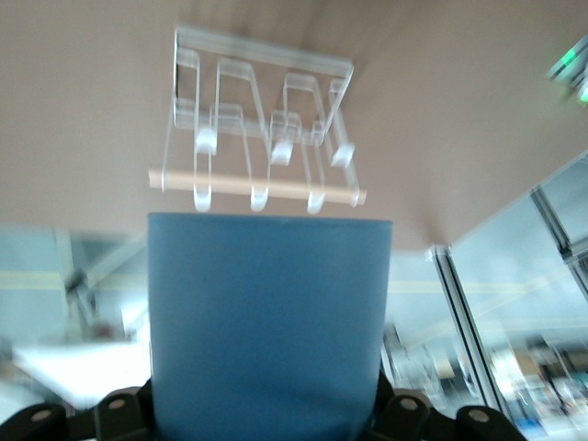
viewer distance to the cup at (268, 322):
86 mm
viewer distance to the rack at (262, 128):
552 mm
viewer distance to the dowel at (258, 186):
397 mm
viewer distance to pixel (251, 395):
88 mm
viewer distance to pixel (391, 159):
657 mm
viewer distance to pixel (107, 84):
457 mm
